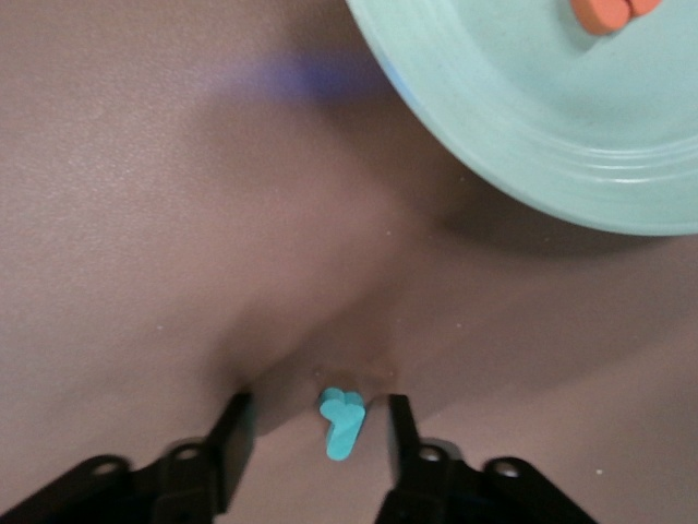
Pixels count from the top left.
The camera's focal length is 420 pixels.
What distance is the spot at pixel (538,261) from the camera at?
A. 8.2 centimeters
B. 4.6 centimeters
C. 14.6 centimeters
C
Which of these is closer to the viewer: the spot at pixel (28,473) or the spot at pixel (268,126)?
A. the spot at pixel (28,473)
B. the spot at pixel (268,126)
B
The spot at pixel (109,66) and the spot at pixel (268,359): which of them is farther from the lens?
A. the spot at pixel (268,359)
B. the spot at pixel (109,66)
A
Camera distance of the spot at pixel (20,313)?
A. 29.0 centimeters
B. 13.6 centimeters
B
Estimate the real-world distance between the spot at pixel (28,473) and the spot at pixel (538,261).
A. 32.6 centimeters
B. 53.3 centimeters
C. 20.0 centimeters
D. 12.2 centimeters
C
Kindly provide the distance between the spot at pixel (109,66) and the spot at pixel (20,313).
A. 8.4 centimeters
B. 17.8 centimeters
A
